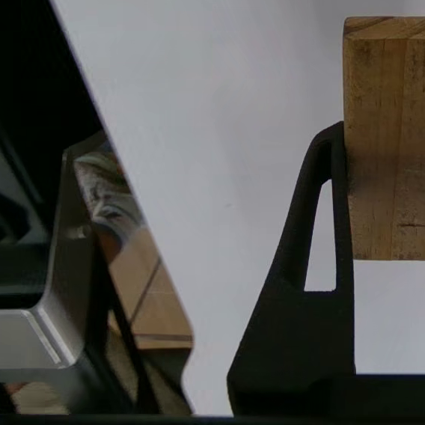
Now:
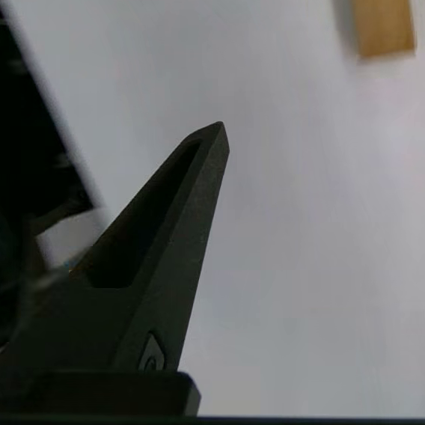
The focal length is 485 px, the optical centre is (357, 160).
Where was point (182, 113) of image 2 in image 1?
[239, 95]
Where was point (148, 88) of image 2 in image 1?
[199, 56]
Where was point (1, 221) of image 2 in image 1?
[25, 167]
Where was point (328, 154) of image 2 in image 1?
hidden
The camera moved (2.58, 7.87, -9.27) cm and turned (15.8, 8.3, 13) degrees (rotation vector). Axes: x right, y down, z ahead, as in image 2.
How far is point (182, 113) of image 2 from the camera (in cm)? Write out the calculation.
Same point in image 1: (239, 95)
Lens distortion: small
With the camera's turn undone = (239, 95) rotated by (-15.8, -8.3, -13) degrees = (163, 267)
Shift in y = 267 - 113 = 154 px
Pixels from centre = 267 - 160 = 107 px
Depth = (focal length · move down - pixels from centre · move ahead) / shift = (485 · 7.87 - 107 · (-9.27)) / 154 = (3816.95 - (-991.89)) / 154 = 4808.84 / 154 = 31.2 cm
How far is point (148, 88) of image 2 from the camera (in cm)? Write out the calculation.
Same point in image 1: (199, 56)
Lens distortion: small
With the camera's turn undone = (199, 56) rotated by (-15.8, -8.3, -13) degrees = (114, 237)
Shift in y = 237 - 88 = 149 px
Pixels from centre = 237 - 160 = 77 px
Depth = (focal length · move down - pixels from centre · move ahead) / shift = (485 · 7.87 - 77 · (-9.27)) / 149 = (3816.95 - (-713.79)) / 149 = 4530.74 / 149 = 30.4 cm
